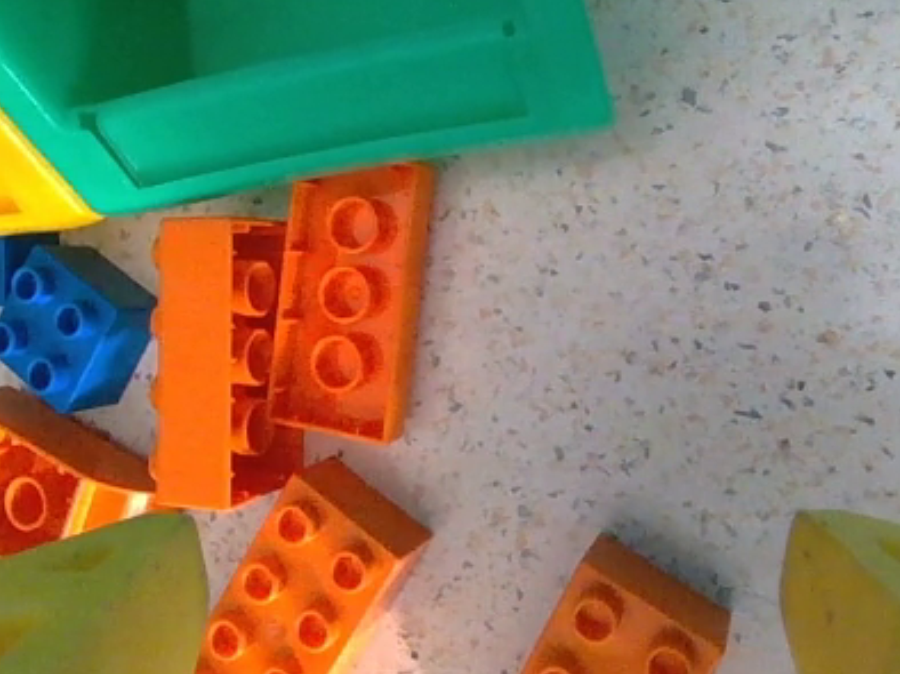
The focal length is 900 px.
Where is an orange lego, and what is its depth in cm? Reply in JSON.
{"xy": [325, 565], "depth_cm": 19.4}
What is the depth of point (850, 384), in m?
0.181
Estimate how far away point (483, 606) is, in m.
0.204
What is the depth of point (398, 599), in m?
0.211
